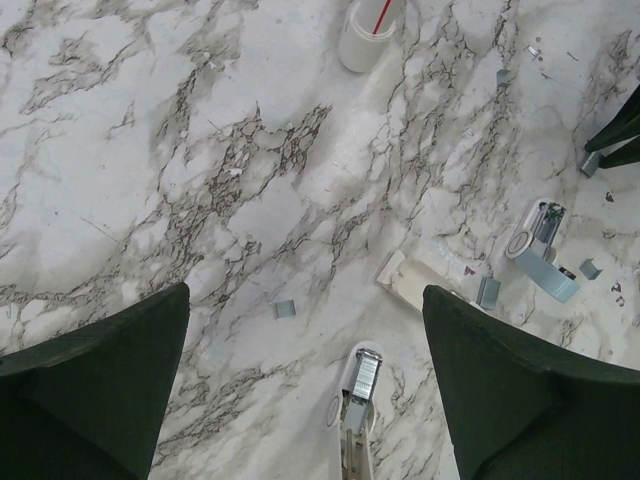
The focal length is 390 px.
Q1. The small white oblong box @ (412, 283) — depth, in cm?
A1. 29.4

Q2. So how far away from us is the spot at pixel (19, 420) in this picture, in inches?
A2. 2.6

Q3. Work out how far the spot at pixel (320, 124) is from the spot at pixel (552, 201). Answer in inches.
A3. 8.1

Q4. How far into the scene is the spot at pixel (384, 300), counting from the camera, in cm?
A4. 29.8

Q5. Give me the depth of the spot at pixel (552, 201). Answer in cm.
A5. 32.7

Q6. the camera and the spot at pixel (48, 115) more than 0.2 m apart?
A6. Yes

